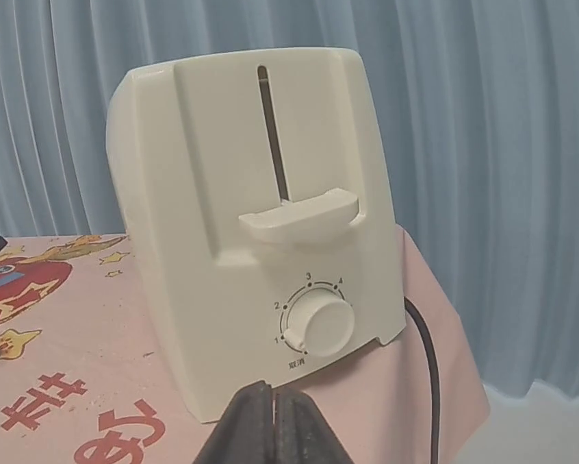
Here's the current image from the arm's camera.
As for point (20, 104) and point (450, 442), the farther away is point (20, 104).
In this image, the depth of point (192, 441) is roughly 14.8 cm.
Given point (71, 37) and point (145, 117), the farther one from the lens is point (71, 37).
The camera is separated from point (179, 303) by 14.0 cm.
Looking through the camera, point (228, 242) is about 14.2 cm away.
